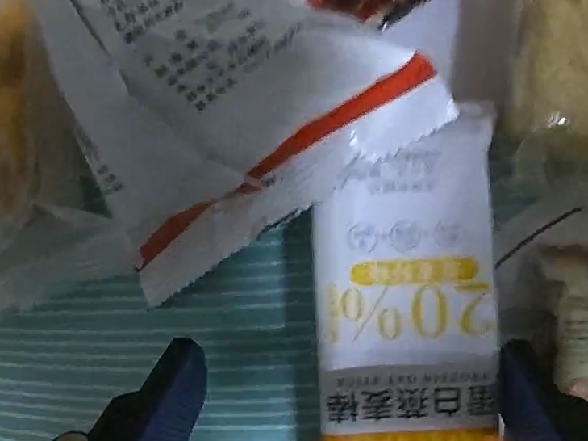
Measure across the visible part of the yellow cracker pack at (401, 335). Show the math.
Real size ≈ 3.9 cm
Opposite edges: (319, 338), (497, 332)
Size in the image = √((497 - 319)² + (338 - 332)²) = 178 px
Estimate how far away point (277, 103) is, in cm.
9.4
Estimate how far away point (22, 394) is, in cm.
12.3
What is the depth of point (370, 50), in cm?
9.4
